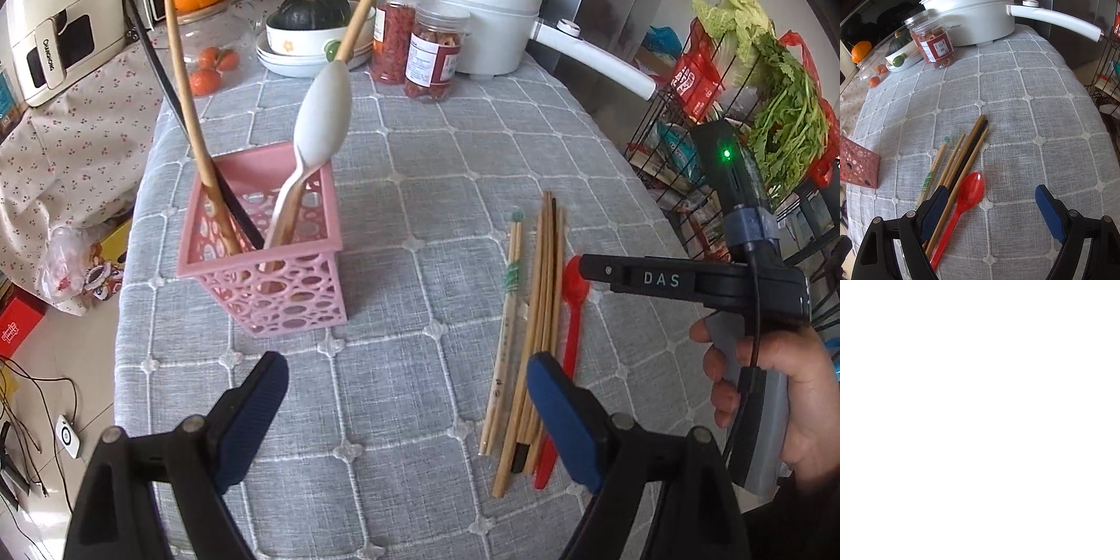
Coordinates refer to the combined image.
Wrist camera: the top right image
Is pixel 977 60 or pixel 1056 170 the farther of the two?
pixel 977 60

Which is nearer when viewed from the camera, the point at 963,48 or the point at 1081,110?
the point at 1081,110

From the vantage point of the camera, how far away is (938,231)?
128 mm

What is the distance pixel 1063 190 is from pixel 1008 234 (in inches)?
3.13

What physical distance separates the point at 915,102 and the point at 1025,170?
0.228 m

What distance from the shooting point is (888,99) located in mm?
267

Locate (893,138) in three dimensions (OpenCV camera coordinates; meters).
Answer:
(-0.162, -0.006, 0.209)

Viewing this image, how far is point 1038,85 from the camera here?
18.6 cm

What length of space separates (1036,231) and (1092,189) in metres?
0.084

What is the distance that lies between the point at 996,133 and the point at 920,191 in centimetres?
12.9

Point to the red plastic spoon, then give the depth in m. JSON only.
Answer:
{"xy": [968, 197], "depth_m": 0.139}

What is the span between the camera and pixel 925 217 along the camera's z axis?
0.070 meters

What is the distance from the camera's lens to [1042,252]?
94mm

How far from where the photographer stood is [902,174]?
177 millimetres

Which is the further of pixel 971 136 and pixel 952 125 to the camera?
pixel 952 125

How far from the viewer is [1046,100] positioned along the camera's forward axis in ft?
0.565

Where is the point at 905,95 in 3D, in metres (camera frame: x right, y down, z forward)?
(-0.167, -0.100, 0.250)

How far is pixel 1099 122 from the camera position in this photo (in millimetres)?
138
